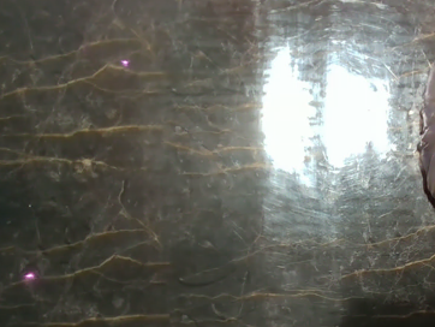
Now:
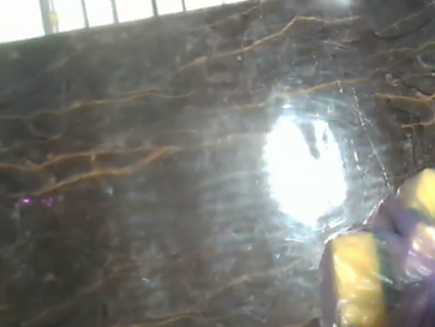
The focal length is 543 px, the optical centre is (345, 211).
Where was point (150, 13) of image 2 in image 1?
out of view
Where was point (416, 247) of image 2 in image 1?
out of view
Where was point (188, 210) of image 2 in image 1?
[321, 16]
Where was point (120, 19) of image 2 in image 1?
out of view
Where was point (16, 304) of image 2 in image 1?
[171, 70]
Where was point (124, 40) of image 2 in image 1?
out of view
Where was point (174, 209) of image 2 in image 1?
[310, 13]
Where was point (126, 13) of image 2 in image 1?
out of view
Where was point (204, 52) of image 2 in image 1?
out of view
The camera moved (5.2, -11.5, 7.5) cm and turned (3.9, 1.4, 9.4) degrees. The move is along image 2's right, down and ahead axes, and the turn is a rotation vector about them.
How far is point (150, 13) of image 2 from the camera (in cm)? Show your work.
In image 1: out of view, so can't triangulate
Depth ~ 36.3 cm
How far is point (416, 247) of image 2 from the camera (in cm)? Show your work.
In image 1: out of view, so can't triangulate
Depth ~ 25.7 cm
